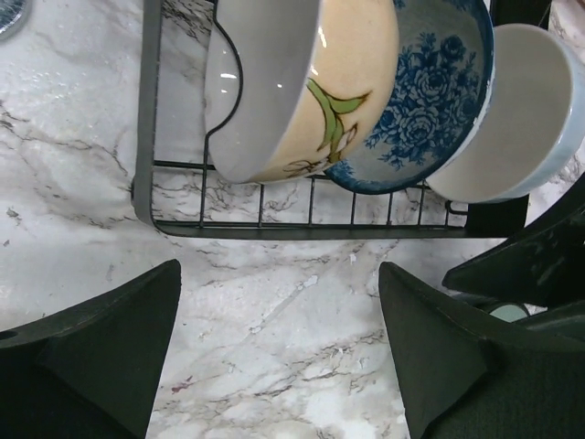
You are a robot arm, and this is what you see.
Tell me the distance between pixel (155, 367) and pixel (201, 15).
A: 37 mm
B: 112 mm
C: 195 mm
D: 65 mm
C

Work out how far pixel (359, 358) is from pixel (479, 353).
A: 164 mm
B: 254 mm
B

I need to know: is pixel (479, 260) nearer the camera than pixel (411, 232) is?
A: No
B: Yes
B

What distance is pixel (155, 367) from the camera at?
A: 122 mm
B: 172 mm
A

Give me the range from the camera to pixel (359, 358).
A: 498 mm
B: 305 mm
B

